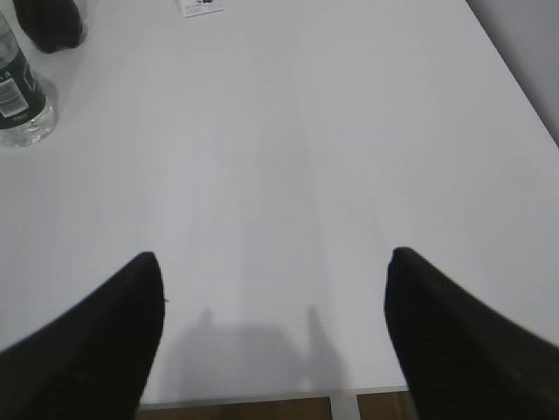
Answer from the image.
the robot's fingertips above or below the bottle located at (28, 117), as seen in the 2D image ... below
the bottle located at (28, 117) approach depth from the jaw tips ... 246 mm
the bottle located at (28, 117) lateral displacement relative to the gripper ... 194 mm left
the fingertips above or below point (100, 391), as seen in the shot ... above
